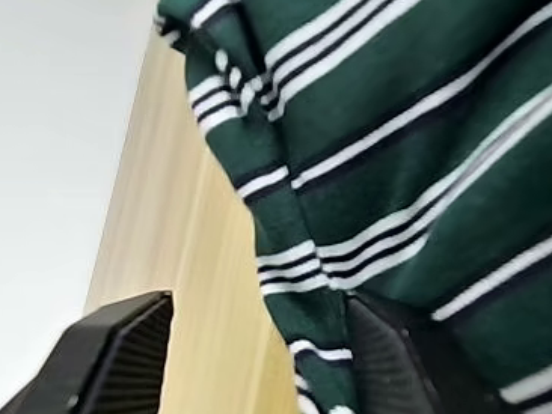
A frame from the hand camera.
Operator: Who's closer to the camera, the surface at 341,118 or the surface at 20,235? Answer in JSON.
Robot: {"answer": "surface at 341,118"}
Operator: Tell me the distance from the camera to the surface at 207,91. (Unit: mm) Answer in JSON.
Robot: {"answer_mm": 126}
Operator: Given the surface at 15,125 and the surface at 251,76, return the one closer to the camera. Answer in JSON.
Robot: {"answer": "surface at 251,76"}
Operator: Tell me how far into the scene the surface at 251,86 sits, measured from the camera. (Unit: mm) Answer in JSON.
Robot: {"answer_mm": 120}
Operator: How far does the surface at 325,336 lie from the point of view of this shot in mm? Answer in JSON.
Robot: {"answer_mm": 100}
